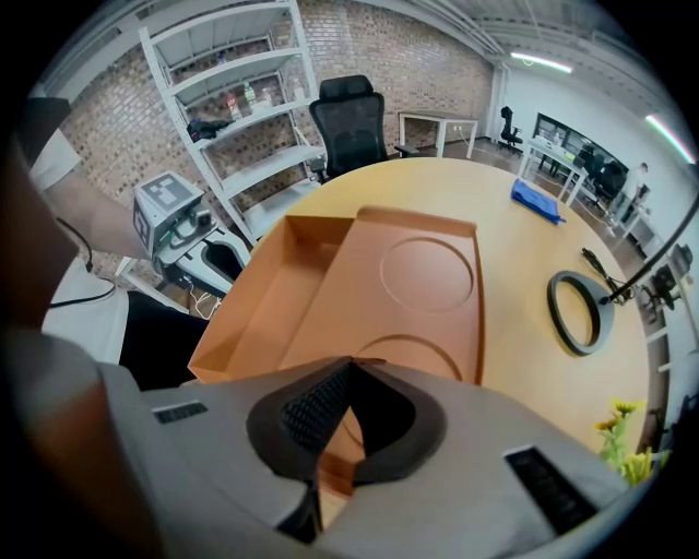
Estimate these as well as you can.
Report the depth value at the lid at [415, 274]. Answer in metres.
Roughly 0.133 metres.

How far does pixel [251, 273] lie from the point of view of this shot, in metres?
Its depth is about 0.206 metres.

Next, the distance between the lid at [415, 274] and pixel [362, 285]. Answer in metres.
Estimated: 0.047 metres.

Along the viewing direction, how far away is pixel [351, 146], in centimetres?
I'd say 98.5 centimetres.

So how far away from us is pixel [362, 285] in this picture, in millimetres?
It's 135 millimetres away.

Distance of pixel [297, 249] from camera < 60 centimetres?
yep

